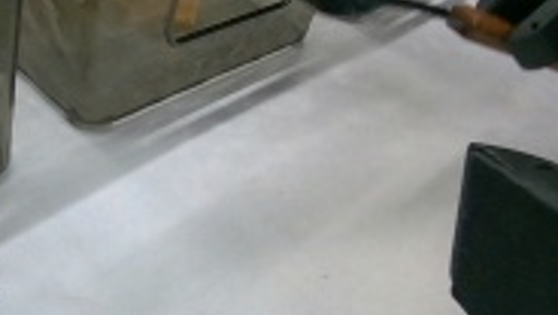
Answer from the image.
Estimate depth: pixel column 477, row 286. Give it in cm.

Roughly 10.1 cm from the viewpoint.

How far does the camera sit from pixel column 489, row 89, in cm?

Approximately 37.1 cm.

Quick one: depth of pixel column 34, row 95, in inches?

It's 10.1 in away.

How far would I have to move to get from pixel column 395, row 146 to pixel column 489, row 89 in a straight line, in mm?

Estimated: 95 mm.

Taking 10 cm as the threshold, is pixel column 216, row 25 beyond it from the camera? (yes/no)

Yes

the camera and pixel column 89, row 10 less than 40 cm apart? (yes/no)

Yes

